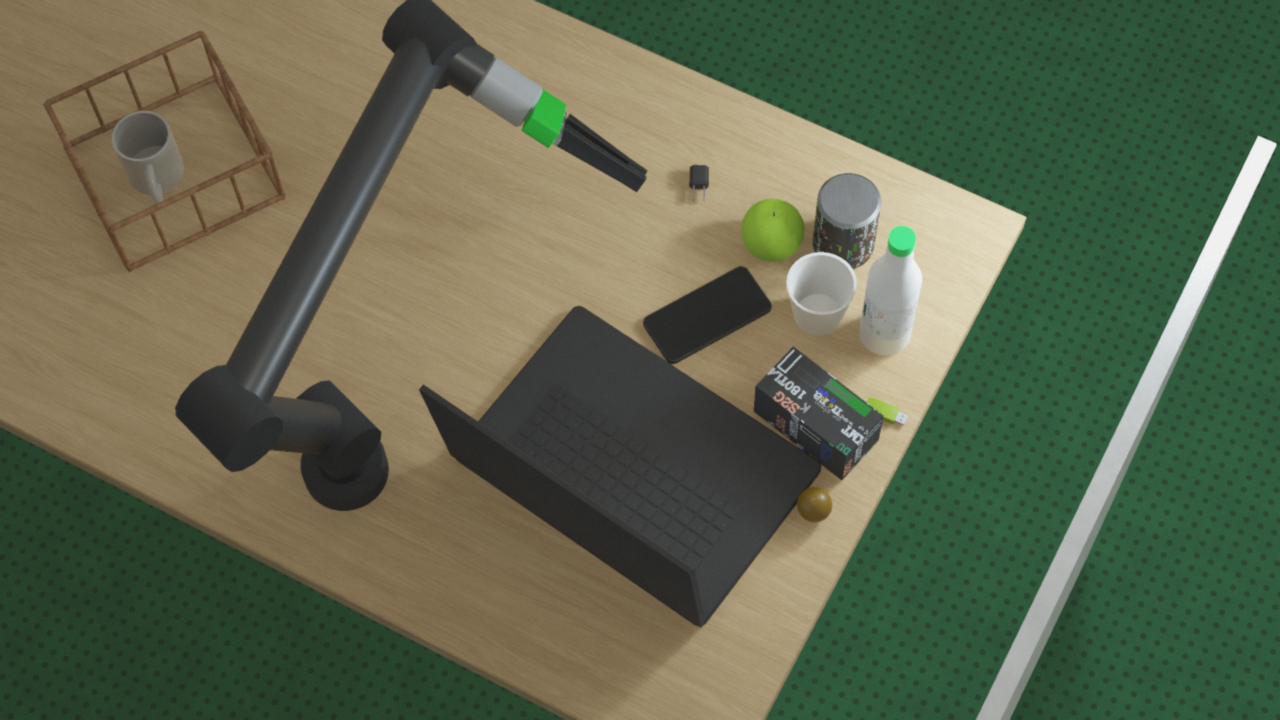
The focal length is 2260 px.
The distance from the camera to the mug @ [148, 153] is 277 centimeters.
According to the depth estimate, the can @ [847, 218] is 259 centimeters from the camera.
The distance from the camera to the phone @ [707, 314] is 265 centimeters.
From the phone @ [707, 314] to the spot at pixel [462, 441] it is 36 centimeters.
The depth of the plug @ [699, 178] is 272 centimeters.
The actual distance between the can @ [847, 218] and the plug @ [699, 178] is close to 22 centimeters.
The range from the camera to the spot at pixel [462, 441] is 246 centimeters.
